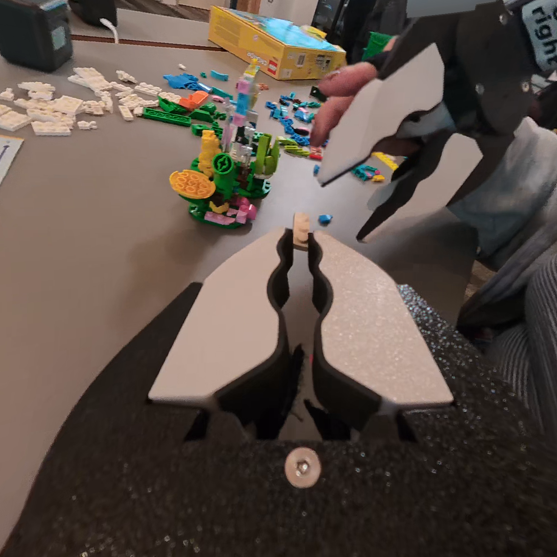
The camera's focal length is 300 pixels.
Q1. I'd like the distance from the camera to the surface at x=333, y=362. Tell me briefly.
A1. Roughly 72 millimeters.

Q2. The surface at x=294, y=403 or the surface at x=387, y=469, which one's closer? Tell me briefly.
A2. Closer: the surface at x=387, y=469

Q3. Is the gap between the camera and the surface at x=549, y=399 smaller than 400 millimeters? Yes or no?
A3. yes

